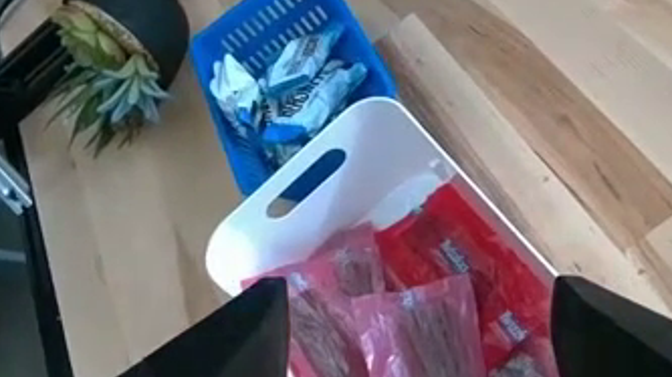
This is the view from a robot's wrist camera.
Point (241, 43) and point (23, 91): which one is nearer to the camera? point (241, 43)
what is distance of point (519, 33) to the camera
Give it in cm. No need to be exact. approximately 42cm
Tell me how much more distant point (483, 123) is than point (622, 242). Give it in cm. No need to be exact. approximately 7cm
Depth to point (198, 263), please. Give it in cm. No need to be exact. approximately 48cm
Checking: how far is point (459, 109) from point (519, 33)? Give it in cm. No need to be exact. approximately 6cm
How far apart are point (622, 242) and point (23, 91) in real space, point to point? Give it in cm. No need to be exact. approximately 56cm
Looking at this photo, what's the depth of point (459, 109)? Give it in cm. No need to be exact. approximately 42cm
